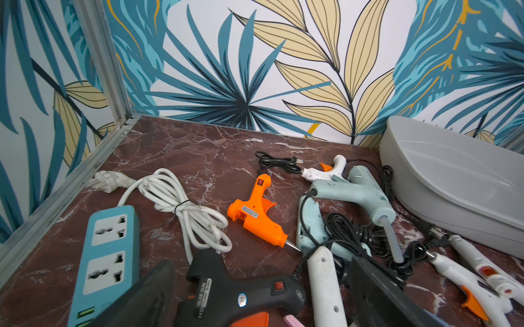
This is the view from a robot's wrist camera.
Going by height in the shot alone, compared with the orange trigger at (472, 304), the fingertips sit higher.
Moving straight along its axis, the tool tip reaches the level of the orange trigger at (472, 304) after 92 mm.
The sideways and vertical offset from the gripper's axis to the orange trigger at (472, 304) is 315 mm right and 214 mm down.
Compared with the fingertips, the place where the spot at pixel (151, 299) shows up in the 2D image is lower.
